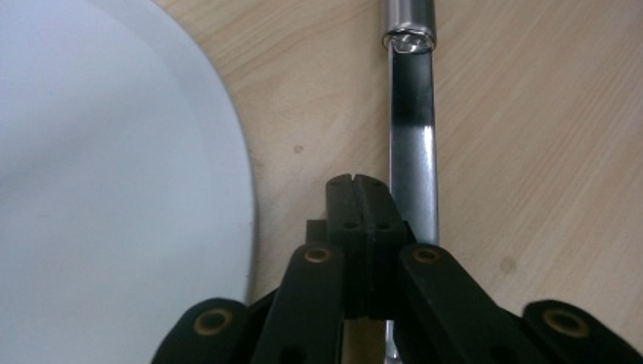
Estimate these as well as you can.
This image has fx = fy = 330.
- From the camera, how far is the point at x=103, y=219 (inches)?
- From the viewpoint of this photo, the point at x=103, y=219 is 3.7 in away.
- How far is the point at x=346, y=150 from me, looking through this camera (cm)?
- The distance between the lens and the point at x=346, y=150 is 11.9 cm.
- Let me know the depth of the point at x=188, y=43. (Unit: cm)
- From the lens, the point at x=188, y=43 is about 11.2 cm away.
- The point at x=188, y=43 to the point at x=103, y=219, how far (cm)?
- The direct distance between the point at x=188, y=43 and the point at x=103, y=219 works out to 6.3 cm.
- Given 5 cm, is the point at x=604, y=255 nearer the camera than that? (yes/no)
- no
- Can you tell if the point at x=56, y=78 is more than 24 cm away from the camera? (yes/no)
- no
